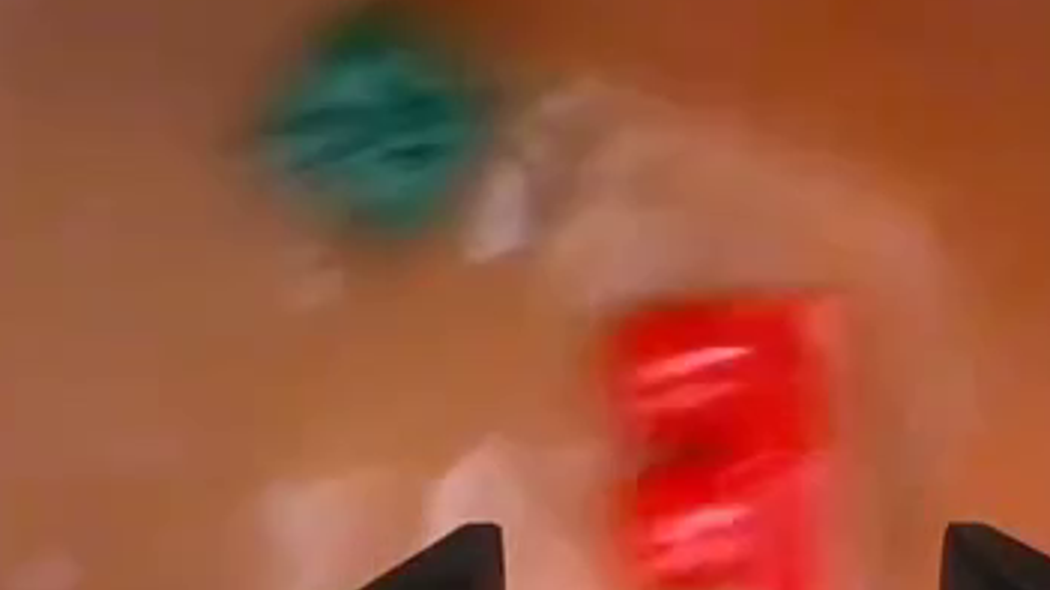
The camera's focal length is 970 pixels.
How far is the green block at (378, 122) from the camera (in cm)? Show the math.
Real size ≈ 3.7 cm
Edge pixels: (299, 65), (464, 184)
Size in the image = √((464 − 299)² + (184 − 65)²) = 203 px
Depth = focal length × real size ÷ size in the image = 970 × 3.7 ÷ 203 = 17.7 cm
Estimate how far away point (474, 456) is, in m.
0.198
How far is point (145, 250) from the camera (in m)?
0.180
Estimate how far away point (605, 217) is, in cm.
19.7
